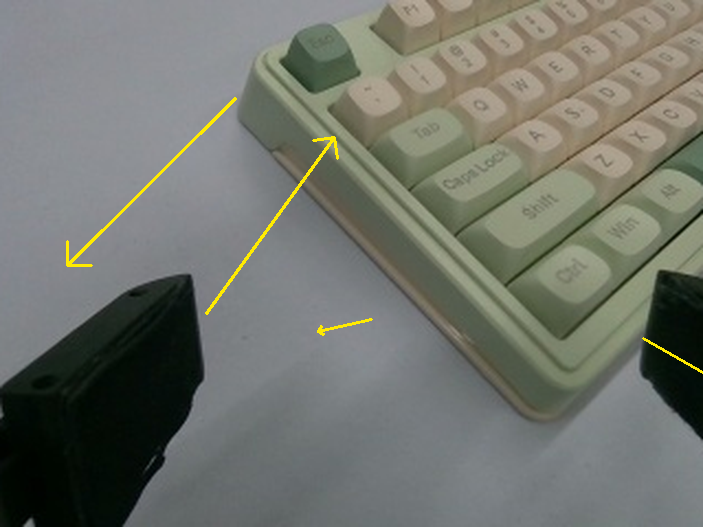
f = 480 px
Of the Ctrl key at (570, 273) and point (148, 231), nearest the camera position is the Ctrl key at (570, 273).
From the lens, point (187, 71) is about 20.2cm away.
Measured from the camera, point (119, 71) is 20.0cm away.
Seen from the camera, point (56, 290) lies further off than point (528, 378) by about 2.7cm.
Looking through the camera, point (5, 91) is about 19.1cm away.
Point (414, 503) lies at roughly 11.1cm from the camera.
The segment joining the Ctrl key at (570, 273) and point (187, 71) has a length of 17.1cm.
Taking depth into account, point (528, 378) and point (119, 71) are 19.6cm apart.
